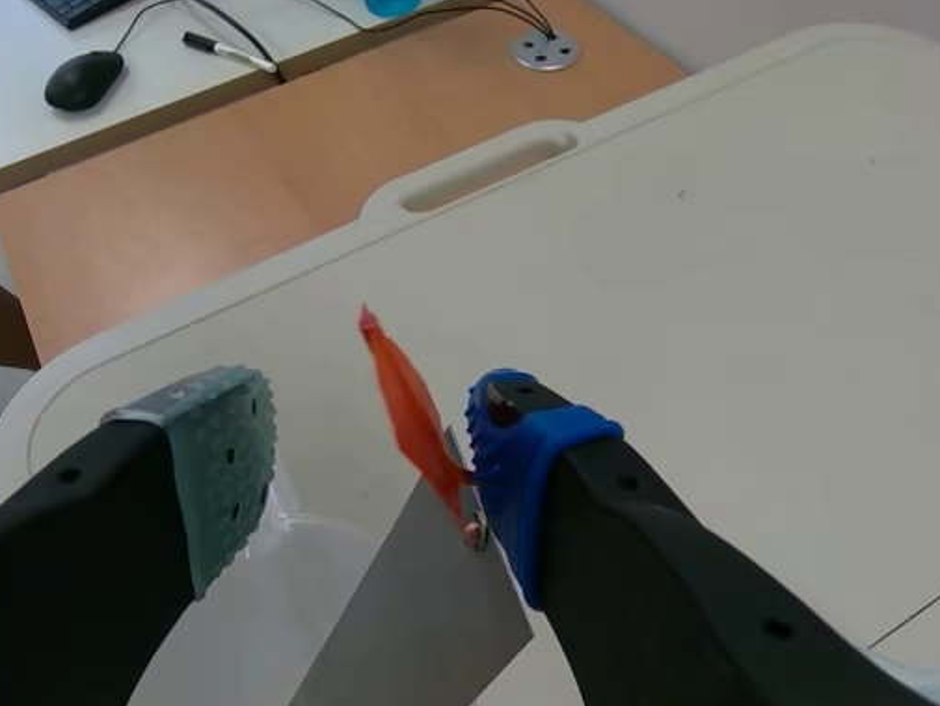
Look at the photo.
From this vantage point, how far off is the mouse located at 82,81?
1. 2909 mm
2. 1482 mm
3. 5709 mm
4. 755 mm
4
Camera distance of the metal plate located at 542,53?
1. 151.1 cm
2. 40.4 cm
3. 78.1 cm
3
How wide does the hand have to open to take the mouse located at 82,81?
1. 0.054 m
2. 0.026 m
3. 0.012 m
1
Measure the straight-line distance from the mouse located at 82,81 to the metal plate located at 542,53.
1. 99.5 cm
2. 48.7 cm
2
